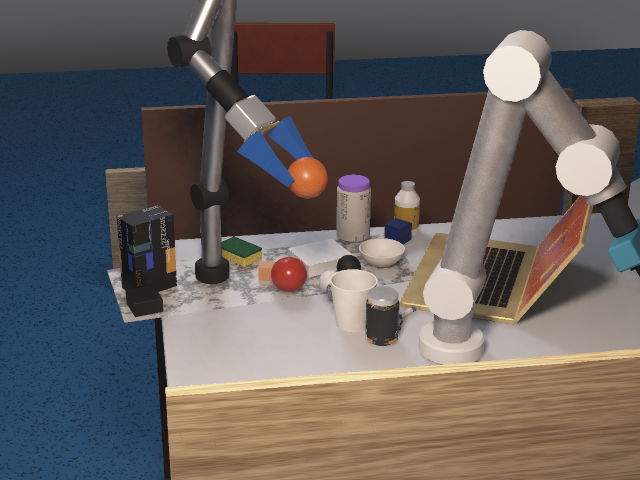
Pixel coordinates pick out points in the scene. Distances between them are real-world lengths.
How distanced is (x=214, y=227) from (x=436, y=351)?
0.54 meters

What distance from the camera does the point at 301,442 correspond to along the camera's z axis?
146.1 cm

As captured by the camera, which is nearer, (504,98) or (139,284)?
(504,98)

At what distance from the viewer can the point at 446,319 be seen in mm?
2086

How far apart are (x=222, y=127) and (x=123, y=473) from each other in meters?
1.44

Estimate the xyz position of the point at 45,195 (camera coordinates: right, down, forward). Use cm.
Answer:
(-122.1, -19.8, 510.0)

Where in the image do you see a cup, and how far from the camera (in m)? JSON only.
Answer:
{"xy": [351, 298], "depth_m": 2.163}

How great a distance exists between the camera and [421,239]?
2584 mm

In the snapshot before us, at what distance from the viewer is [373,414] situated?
57.50 inches

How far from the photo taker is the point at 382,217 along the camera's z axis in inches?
119.33

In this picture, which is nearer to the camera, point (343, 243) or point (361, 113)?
point (343, 243)

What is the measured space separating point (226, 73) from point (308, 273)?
544 millimetres

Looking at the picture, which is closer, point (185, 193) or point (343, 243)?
point (343, 243)

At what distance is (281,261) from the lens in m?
2.33

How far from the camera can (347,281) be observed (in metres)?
2.24

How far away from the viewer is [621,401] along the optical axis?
151.7cm

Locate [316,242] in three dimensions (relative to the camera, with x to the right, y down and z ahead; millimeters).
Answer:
(-8, 5, 2500)

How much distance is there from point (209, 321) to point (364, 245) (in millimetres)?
425
